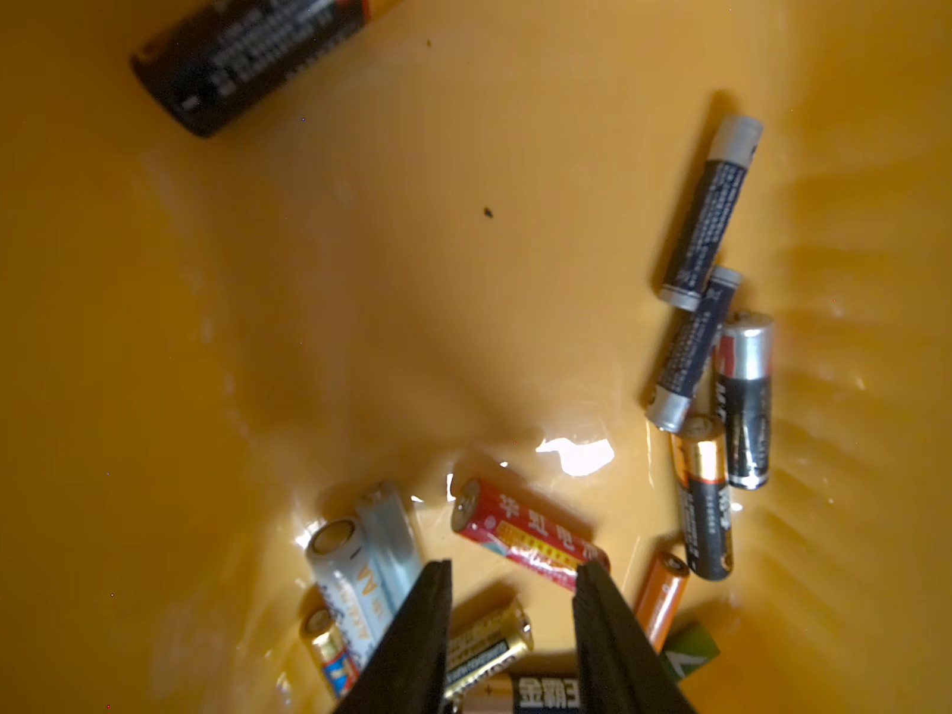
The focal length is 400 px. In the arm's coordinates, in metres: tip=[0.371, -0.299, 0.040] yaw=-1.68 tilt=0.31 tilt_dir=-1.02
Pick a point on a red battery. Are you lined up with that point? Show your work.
Red battery: at (526, 536)
Spot straight below the gripper: (509, 550)
Error right in the picture ≈ 0.005 m
Error up in the picture ≈ 0.002 m
Picture right, in the arm's axes = (cos(yaw), sin(yaw)) = (cos(-1.68), sin(-1.68)) = (-0.109, -0.994)
Picture up, in the arm's axes = (-sin(yaw), cos(yaw)) = (0.994, -0.109)
Move = error right · picture right + error up · picture up = 0.005 · (-0.109, -0.994) + 0.002 · (0.994, -0.109) = (0.001, -0.005) m
Goal = tip + move = (0.371, -0.299) + (0.001, -0.005) = (0.372, -0.304) m
Length of the move = √(0.001² + (-0.005)²) = 0.005 m
Lined up (within 0.02 m)? 0.005 < 0.02, so yes
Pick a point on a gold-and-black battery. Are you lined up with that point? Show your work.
Gold-and-black battery: at (492, 632)
Spot straight below the gripper: (509, 550)
Error right in the picture ≈ -0.005 m
Error up in the picture ≈ -0.029 m
Picture right, in the arm's axes = (cos(yaw), sin(yaw)) = (cos(-1.68), sin(-1.68)) = (-0.109, -0.994)
Picture up, in the arm's axes = (-sin(yaw), cos(yaw)) = (0.994, -0.109)
Move = error right · picture right + error up · picture up = -0.005 · (-0.109, -0.994) + (-0.029) · (0.994, -0.109) = (-0.028, 0.008) m
Goal = tip + move = (0.371, -0.299) + (-0.028, 0.008) = (0.343, -0.291) m
Length of the move = √((-0.028)² + 0.008²) = 0.029 m
Lined up (within 0.02 m)? 0.029 ≥ 0.02, so no
